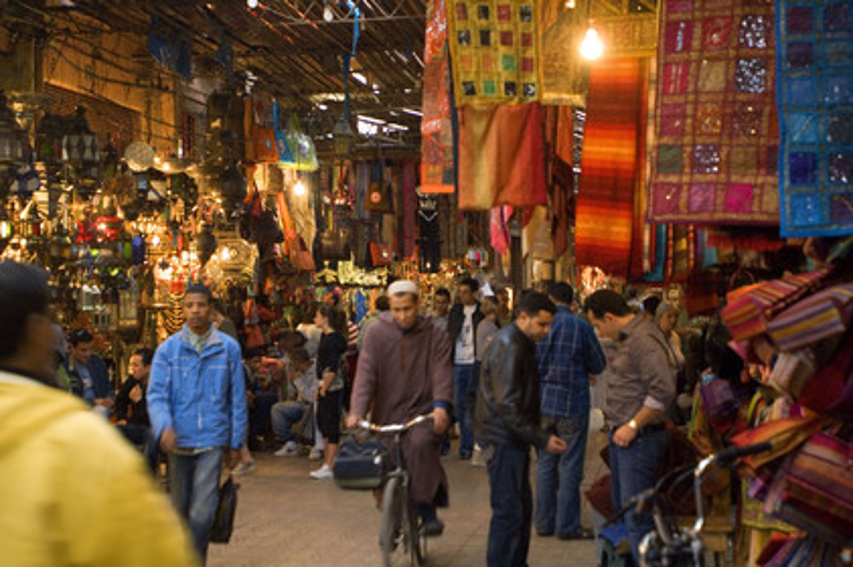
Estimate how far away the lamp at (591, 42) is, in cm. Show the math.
Opposite edges: (591, 26), (591, 61)
Actual size ≈ 14.1 cm
Size in the image = 61 - 26 = 35 px
Focal length ≈ 1230 px
Distance = focal length × actual size / size in the image = 1230 × 14.1 / 35 = 495.5 cm
